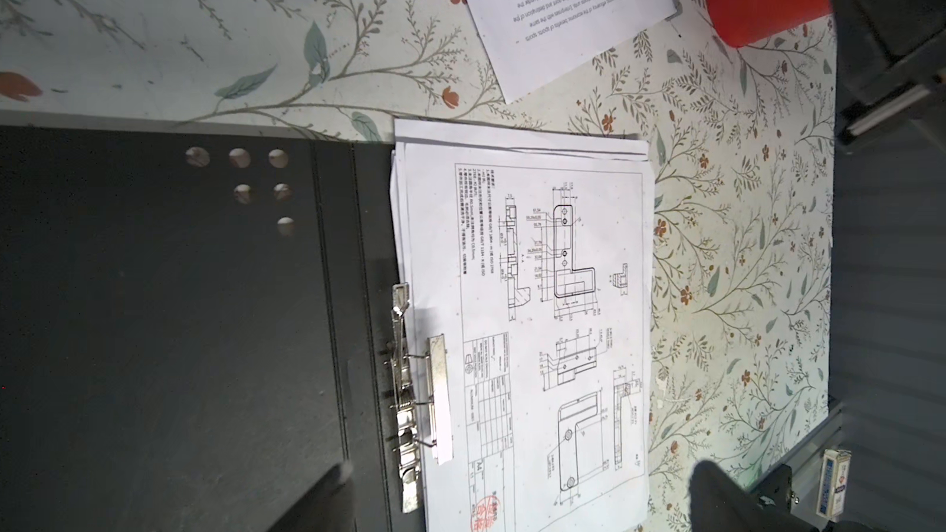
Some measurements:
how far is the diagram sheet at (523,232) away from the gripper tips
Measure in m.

0.188

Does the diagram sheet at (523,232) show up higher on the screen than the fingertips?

yes

